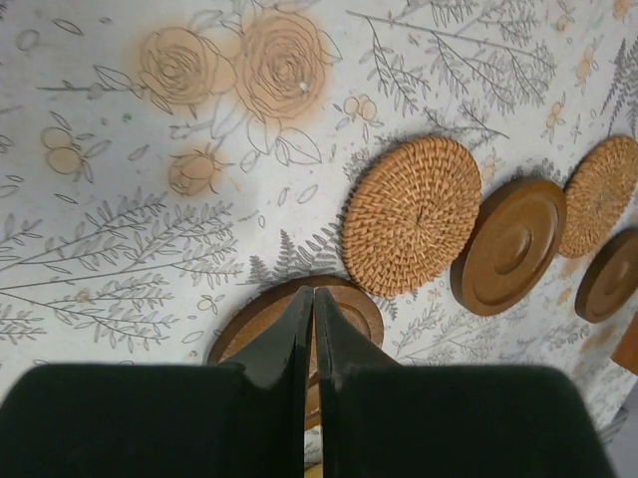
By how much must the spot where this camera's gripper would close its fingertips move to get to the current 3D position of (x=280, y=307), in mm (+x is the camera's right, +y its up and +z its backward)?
(-18, -14, -52)

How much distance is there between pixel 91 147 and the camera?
137 millimetres

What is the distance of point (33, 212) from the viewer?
13.7cm

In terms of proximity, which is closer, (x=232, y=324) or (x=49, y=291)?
(x=49, y=291)

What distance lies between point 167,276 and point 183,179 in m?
0.04

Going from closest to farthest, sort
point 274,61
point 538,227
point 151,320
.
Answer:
point 274,61 → point 151,320 → point 538,227

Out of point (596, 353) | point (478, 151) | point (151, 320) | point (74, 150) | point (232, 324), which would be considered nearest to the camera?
point (74, 150)

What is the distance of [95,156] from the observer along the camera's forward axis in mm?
139

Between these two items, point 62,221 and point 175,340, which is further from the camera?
point 175,340

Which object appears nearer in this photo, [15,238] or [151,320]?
[15,238]

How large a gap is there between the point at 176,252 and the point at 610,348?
1.925 ft

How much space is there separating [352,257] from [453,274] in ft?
0.31

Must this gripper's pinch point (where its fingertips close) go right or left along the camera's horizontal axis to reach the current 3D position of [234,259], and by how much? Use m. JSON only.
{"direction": "left", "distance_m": 0.037}

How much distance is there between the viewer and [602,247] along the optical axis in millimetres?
375

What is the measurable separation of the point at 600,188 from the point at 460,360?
0.600 feet

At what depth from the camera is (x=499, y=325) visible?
1.110ft

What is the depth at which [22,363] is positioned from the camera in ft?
0.51

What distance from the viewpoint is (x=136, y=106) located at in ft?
0.45

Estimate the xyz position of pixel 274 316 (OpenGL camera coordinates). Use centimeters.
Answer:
(-2.4, -3.7, -20.2)

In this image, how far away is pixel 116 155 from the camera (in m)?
0.14

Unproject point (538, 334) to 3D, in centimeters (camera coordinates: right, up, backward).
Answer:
(21.8, -9.0, -38.6)

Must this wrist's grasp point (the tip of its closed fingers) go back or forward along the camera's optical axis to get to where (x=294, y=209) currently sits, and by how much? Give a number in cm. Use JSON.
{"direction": "forward", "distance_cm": 4.0}

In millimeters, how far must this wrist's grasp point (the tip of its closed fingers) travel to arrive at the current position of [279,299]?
54

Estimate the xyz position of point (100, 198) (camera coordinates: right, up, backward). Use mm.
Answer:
(-84, 17, -145)

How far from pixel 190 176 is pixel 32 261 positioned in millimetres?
66

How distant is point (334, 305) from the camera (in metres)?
0.12

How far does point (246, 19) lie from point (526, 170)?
0.694 ft
